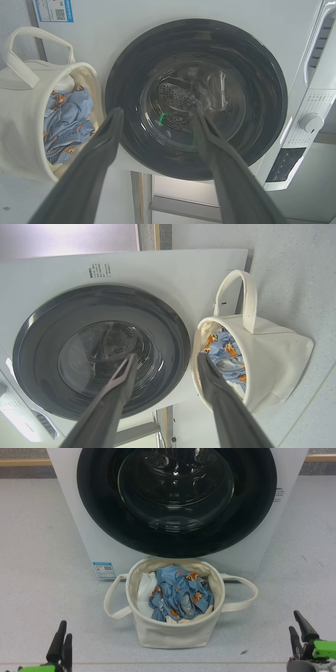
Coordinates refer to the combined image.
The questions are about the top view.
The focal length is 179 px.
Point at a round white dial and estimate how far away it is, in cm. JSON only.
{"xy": [310, 123], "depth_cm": 46.7}
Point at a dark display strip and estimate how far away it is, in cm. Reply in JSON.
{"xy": [285, 164], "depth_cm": 56.4}
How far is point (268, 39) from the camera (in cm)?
41.3
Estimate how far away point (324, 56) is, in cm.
41.2
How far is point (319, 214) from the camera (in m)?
1.815
